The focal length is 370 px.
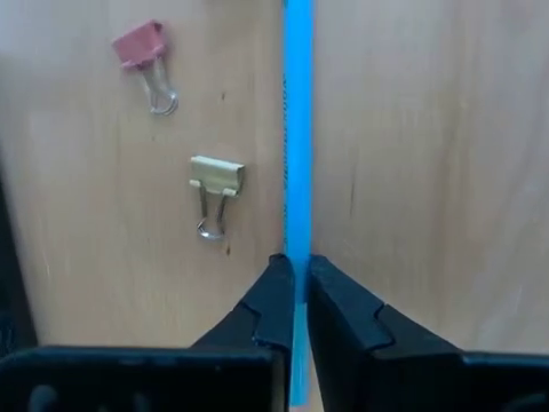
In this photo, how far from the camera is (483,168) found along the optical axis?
7.0 cm

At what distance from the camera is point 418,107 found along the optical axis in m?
0.070

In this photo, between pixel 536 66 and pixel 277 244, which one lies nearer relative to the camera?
pixel 536 66

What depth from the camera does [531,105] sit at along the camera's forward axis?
0.218 ft

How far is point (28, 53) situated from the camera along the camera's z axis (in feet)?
0.294

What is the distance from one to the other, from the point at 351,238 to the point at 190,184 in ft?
0.129

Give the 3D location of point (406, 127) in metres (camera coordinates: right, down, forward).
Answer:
(0.025, -0.015, 0.072)

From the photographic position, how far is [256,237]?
88mm

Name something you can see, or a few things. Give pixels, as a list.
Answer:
- blue pencil [296,136]

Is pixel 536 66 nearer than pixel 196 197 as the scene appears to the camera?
Yes

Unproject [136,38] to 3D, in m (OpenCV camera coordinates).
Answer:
(-0.031, -0.037, 0.081)

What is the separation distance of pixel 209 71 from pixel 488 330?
0.263 feet

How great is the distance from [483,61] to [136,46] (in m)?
0.070

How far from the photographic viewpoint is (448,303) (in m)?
0.078

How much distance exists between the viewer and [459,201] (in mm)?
73

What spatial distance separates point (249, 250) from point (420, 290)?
0.038 meters

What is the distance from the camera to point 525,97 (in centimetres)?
6.6
